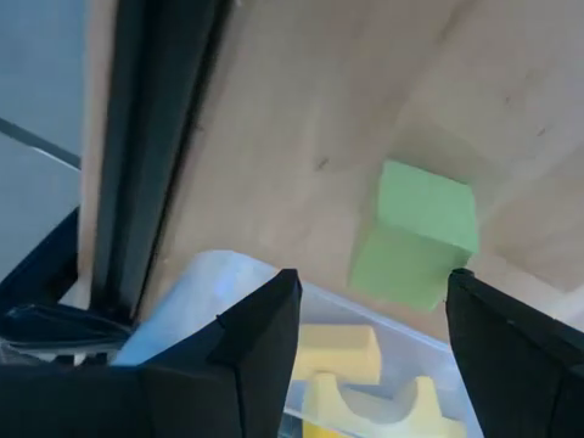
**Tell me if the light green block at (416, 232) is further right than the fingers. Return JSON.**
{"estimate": true}

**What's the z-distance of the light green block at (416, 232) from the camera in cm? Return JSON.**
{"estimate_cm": 10.3}

